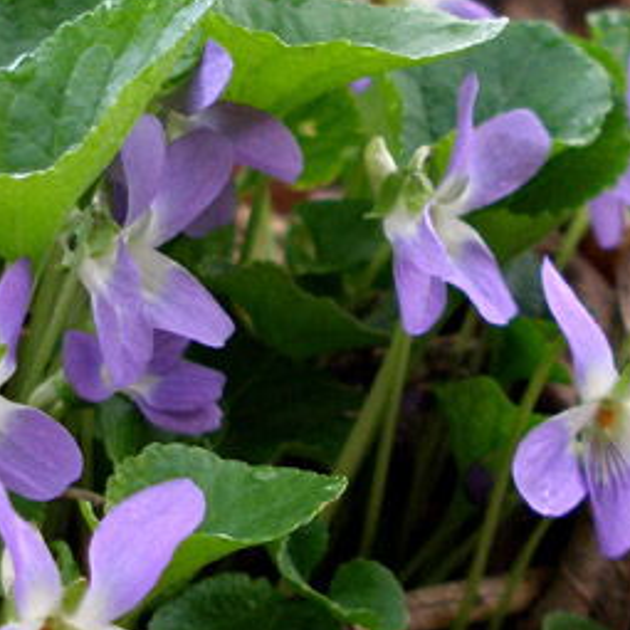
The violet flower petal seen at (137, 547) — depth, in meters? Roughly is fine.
0.17 m.
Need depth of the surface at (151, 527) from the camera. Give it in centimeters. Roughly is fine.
17 cm.
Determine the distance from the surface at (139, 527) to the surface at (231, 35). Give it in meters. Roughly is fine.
0.04 m.
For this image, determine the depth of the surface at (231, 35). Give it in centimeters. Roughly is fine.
19 cm.
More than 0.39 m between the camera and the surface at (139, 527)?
No.
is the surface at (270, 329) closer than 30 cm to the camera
Yes.
